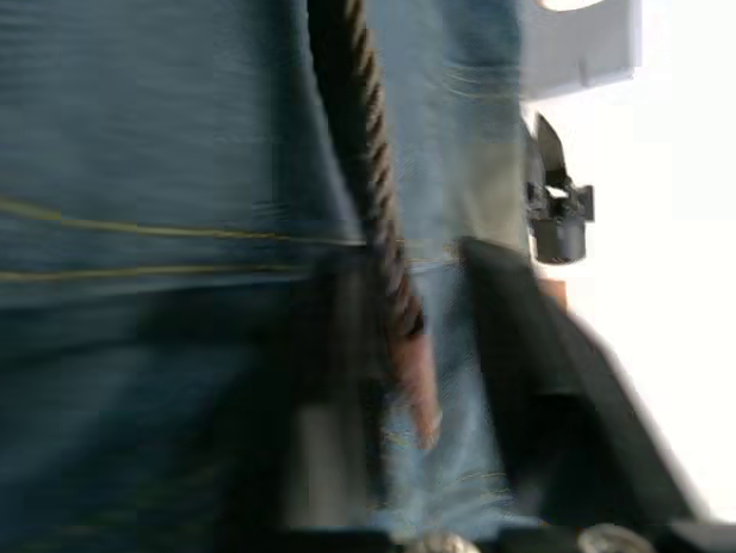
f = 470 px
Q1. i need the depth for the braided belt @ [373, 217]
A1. 0.088 meters

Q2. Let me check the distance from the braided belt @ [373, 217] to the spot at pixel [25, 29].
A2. 0.064 meters

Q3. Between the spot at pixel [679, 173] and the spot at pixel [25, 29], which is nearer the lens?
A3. the spot at pixel [25, 29]

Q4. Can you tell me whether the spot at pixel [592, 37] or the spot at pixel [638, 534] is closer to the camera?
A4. the spot at pixel [638, 534]

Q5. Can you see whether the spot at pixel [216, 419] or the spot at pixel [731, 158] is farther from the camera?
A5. the spot at pixel [731, 158]

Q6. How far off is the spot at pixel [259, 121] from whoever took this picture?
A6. 0.094 meters

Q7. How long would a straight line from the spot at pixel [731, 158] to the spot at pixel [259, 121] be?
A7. 0.583 meters

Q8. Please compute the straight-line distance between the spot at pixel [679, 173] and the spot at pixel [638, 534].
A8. 0.573 meters

